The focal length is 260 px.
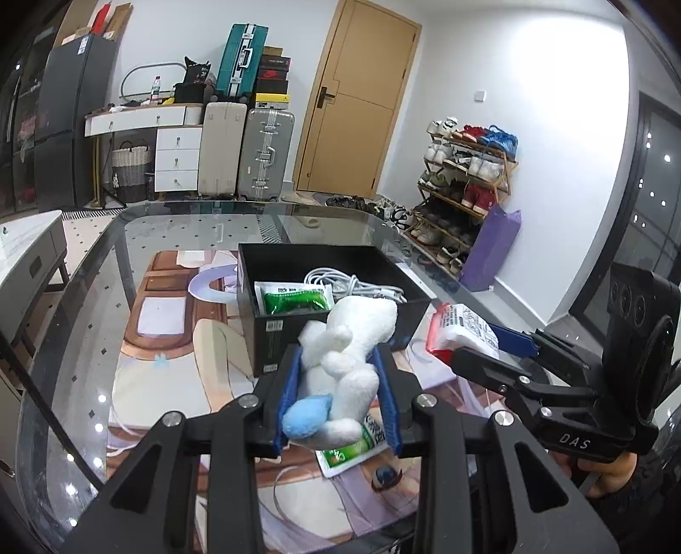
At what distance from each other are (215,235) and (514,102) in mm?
1996

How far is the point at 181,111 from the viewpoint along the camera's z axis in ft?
4.067

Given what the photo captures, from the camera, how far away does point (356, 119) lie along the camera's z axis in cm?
218.7

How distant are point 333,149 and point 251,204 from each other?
202.3 centimetres

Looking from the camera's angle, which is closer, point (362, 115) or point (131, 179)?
point (131, 179)

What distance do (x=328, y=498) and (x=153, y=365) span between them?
18.7cm

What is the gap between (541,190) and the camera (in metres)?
1.177

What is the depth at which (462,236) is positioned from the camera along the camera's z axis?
61.20 inches

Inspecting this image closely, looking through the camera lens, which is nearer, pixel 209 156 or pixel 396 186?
pixel 209 156

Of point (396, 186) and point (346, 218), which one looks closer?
point (346, 218)

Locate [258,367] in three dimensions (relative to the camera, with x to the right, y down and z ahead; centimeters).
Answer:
(-6.9, 7.1, 20.7)

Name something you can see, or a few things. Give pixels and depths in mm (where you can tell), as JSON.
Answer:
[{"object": "coiled white cable", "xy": [353, 283]}, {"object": "green packet", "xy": [294, 300], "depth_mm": 249}, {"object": "white plush toy", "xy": [344, 362], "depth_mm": 99}, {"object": "black box", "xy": [272, 336], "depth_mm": 193}, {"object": "glass table", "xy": [85, 298]}]

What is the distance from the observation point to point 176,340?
22.0 centimetres

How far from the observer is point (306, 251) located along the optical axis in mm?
298

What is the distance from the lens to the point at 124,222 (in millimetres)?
426

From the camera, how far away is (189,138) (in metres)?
1.387

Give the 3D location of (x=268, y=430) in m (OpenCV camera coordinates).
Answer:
(-0.022, 0.045, 0.069)

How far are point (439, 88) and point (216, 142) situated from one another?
197.0cm
